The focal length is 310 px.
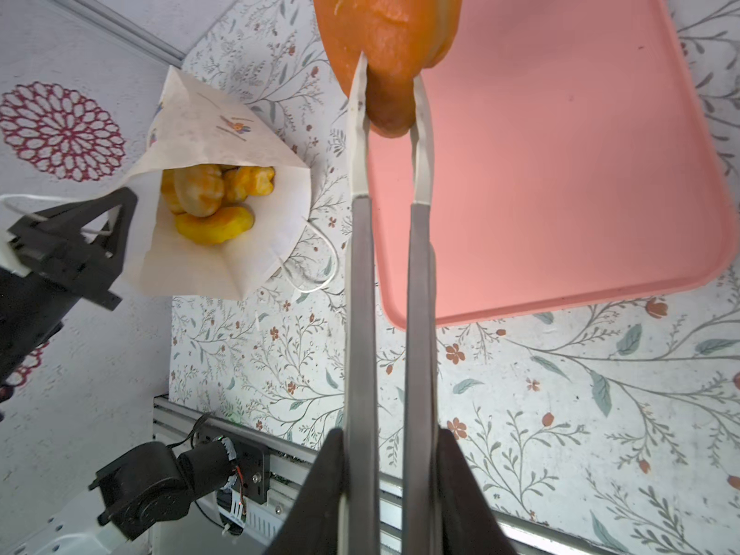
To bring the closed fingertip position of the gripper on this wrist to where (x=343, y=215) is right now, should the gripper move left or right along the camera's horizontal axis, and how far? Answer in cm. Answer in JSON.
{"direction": "left", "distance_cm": 3.7}

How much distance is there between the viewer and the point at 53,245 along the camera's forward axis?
10.34 inches

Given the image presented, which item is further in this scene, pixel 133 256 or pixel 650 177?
pixel 133 256

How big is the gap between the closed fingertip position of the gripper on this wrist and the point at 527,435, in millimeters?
208

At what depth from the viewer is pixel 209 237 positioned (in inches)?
18.74

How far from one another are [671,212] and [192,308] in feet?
2.294

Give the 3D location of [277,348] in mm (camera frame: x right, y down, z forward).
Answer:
(-129, 94, 455)

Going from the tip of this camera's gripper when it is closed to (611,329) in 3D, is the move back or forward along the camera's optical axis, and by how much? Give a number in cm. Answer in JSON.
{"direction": "forward", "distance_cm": 11.9}

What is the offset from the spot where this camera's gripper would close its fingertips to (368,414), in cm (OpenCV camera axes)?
(-0.6, -1.5, -1.3)

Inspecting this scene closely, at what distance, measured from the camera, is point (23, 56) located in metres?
0.590

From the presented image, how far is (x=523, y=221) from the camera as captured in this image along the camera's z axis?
25.2cm

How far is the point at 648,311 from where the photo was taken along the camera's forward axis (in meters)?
0.201

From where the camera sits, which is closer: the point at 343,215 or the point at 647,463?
the point at 647,463

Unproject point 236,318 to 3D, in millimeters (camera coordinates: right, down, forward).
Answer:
(-215, 63, 526)

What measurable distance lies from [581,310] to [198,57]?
0.830 metres

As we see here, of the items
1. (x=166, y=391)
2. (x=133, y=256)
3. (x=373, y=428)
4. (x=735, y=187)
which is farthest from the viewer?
(x=166, y=391)

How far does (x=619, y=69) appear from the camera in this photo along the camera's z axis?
0.214 meters

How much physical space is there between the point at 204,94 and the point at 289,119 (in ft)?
0.361

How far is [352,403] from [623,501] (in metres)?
0.247

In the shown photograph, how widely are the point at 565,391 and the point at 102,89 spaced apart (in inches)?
36.98

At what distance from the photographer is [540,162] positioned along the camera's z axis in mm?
245

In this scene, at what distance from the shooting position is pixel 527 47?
0.254 m

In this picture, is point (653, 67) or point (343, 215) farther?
point (343, 215)

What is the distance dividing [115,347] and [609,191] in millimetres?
842

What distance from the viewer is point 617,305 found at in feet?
0.696

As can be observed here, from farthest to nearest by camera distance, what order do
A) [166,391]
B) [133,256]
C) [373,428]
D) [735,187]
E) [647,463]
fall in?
[166,391] > [133,256] > [647,463] > [735,187] > [373,428]

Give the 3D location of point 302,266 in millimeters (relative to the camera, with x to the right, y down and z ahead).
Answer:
(-90, -14, 431)
